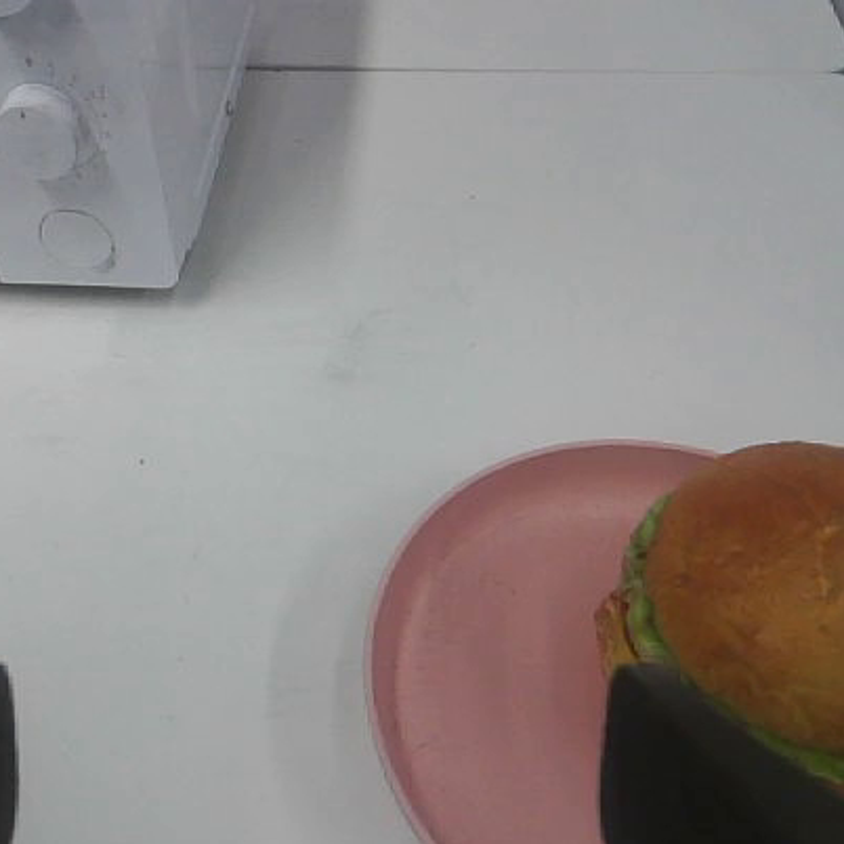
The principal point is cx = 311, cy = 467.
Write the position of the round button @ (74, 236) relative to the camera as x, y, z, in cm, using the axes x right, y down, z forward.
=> (-11.4, -11.0, 50.7)
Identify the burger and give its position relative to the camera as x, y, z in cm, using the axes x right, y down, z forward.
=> (13.3, 3.1, 28.6)
